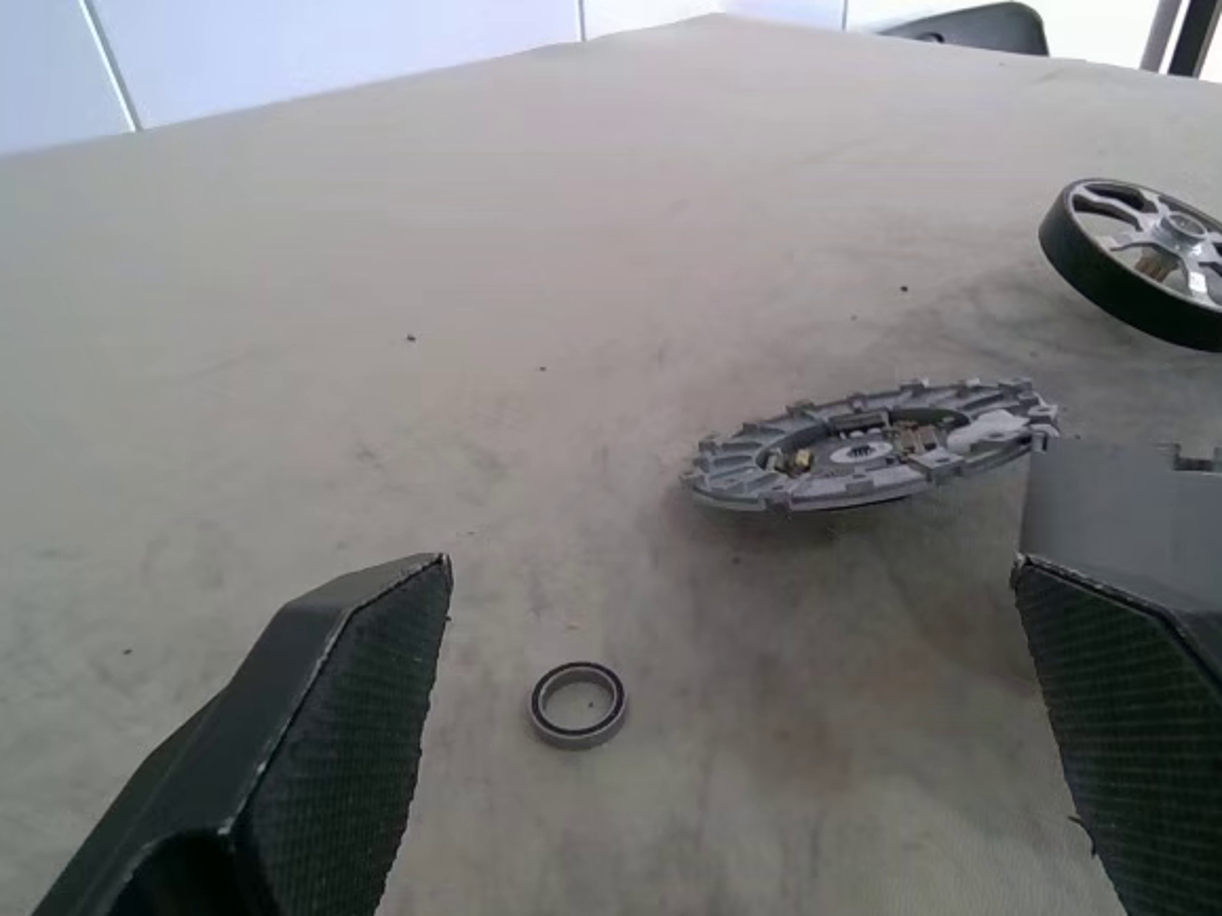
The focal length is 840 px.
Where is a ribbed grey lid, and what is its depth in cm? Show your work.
Location: (868, 444)
Edge pixels: (687, 484), (1056, 409)
Size in pixels = sqrt((1056 - 687)^2 + (484 - 409)^2) = 377 px
Actual size ≈ 9.1 cm
Distance from the camera = focal length * actual size / size in pixels = 840 * 9.1 / 377 = 20.3 cm
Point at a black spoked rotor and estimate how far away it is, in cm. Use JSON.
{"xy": [1159, 260], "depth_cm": 26.8}
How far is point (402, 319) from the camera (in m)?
0.31
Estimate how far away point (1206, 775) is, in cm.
6.8
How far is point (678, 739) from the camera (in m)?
0.16
